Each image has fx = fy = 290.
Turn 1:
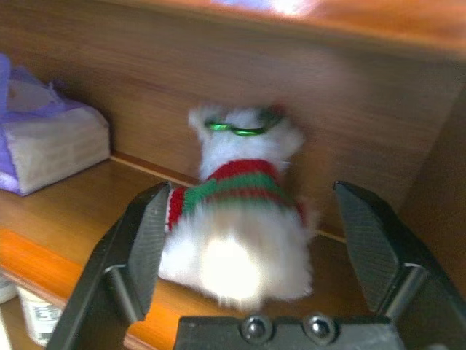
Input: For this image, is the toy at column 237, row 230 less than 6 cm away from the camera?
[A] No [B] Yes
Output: A
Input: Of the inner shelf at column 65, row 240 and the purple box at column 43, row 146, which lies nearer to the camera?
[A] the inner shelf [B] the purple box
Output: A
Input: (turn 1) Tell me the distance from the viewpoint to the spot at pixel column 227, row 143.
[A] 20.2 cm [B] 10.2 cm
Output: A
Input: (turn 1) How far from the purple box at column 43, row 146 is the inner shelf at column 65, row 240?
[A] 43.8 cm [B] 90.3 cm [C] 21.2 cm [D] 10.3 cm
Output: D
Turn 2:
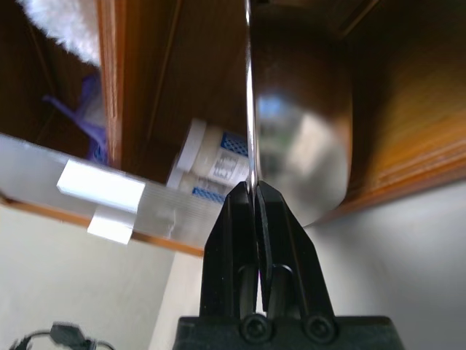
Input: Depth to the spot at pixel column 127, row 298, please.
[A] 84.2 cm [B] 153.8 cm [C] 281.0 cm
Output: A
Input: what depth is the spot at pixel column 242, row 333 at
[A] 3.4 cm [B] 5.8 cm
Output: B
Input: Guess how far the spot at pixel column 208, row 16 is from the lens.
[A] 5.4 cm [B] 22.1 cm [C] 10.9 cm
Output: B
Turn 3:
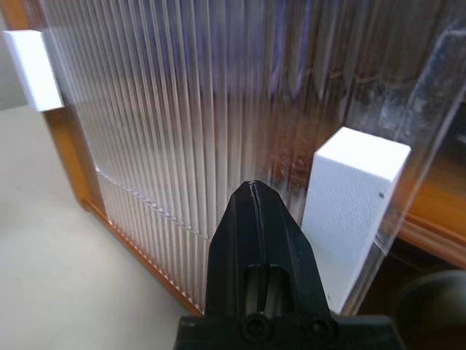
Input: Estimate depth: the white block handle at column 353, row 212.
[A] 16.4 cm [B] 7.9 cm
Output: B
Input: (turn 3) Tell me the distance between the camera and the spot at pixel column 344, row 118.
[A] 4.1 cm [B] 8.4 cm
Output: B
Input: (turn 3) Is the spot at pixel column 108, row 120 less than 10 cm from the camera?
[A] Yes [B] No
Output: B
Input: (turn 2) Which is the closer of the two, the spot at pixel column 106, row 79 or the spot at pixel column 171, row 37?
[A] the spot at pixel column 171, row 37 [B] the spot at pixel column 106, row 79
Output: B
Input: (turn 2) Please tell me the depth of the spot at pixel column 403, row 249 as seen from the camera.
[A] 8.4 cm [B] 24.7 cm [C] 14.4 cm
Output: C
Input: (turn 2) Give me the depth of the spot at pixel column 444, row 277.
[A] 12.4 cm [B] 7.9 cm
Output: A
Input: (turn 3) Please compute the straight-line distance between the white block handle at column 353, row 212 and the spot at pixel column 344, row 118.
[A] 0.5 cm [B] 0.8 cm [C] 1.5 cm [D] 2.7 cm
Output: D
